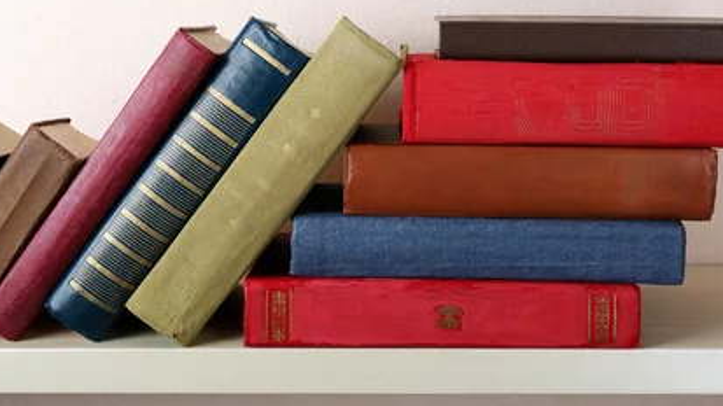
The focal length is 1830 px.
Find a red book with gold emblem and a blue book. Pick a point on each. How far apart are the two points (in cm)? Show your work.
Red book with gold emblem: pixel (442, 312), depth ≈ 95.3 cm
Blue book: pixel (489, 249), depth ≈ 95.3 cm
Difference across the image ≈ 4.1 cm
Depth difference = 95.3 − 95.3 = 0.0 cm
Distance = √(difference across the image² + depth difference²) = √(4.1² + 0.0²) = 4.1 cm
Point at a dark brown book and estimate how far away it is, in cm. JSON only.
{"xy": [624, 41], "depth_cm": 95.5}
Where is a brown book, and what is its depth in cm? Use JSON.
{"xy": [526, 182], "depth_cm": 95.3}
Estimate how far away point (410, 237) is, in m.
0.95
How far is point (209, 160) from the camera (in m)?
0.95
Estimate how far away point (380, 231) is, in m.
0.95
